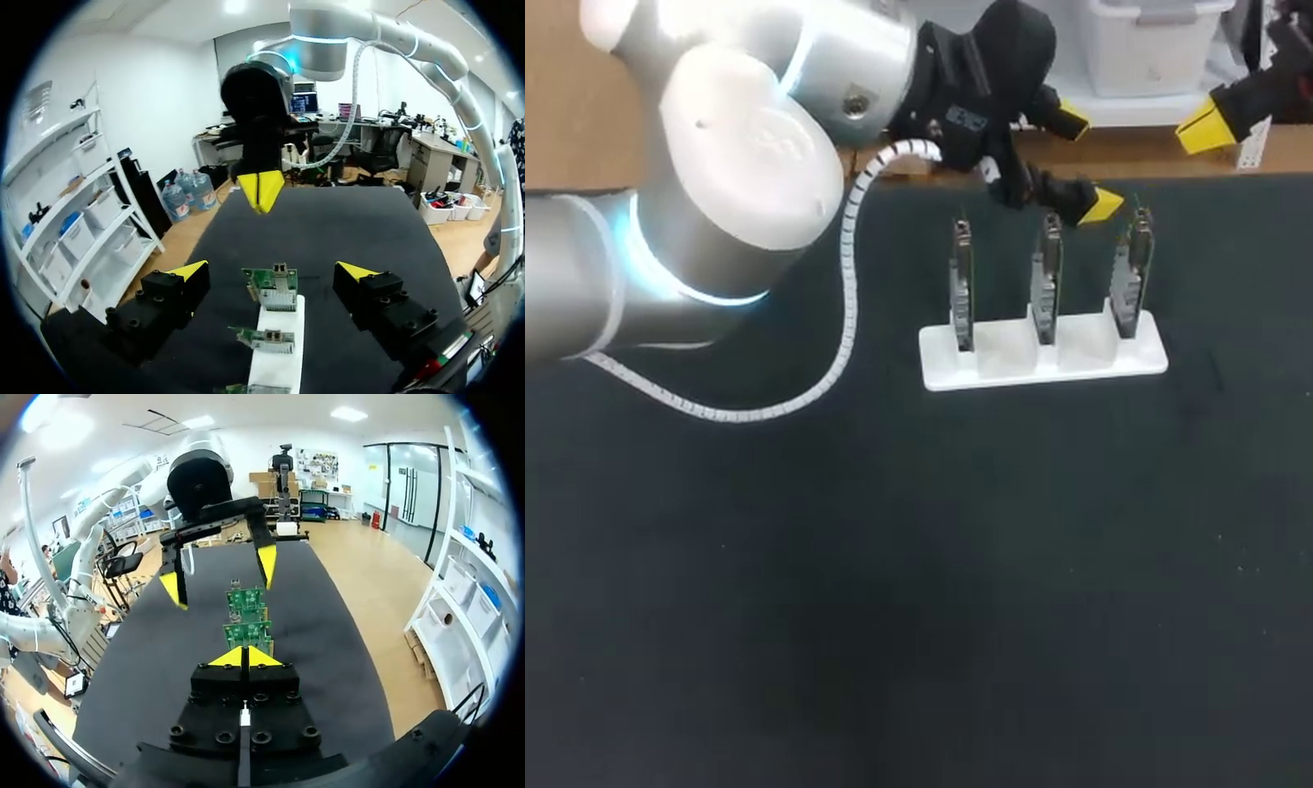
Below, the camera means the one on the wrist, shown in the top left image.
between the point at (343, 126) and the boards at pixel (273, 287) which is further from camera

the point at (343, 126)

Determine whether the point at (164, 127) is located at a distance greater than 1 m from the camera. Reply YES or NO.

YES

Is the point at (306, 88) more than 5 m from where the picture was taken? Reply YES or NO.

NO

How much distance separates the camera from the point at (359, 159)?

approximately 1.64 m

Find the real distance, not the image one, between the point at (206, 246) and the boards at pixel (273, 287).

approximately 0.29 m

